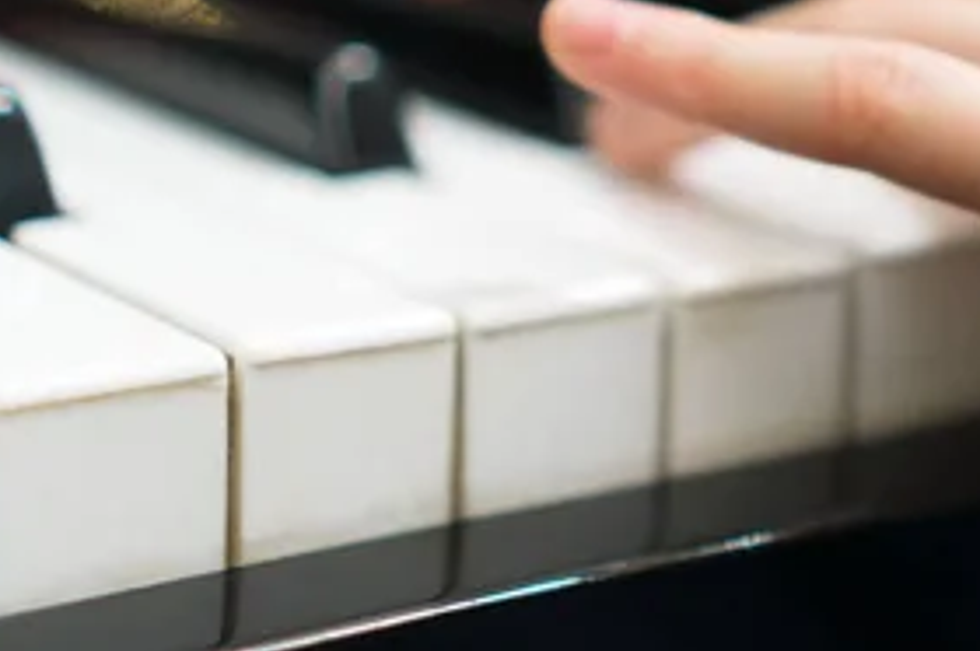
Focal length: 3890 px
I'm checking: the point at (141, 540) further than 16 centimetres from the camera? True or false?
true
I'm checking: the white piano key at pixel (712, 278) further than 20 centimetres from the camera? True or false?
true
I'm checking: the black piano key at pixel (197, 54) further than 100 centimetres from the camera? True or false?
false
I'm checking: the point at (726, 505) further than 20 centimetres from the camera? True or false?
true
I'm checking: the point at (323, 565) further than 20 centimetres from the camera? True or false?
true
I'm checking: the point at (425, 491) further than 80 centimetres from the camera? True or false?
false
